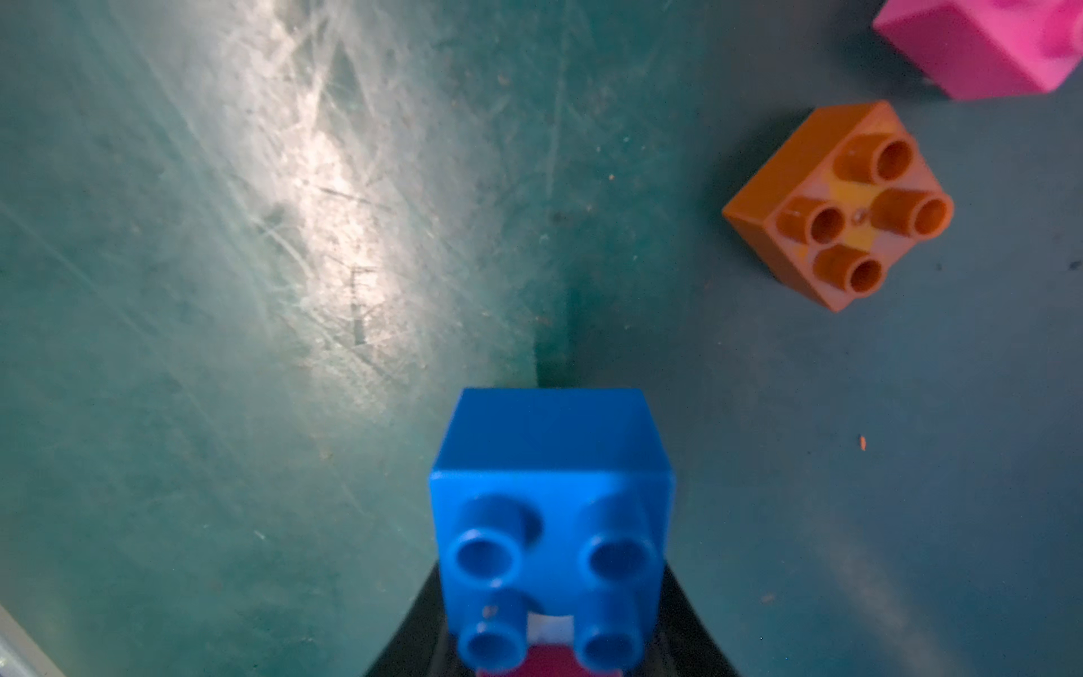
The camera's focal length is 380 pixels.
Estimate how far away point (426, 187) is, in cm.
9.3
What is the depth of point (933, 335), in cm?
11.8
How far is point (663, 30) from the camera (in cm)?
8.4
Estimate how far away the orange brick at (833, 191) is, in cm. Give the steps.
Real size: about 3.7 cm
Edge pixels: (787, 139), (895, 261)
Size in pixels = sqrt((895 - 787)^2 + (261 - 139)^2) = 163 px
Distance = focal length * real size / size in pixels = 380 * 3.7 / 163 = 8.6 cm
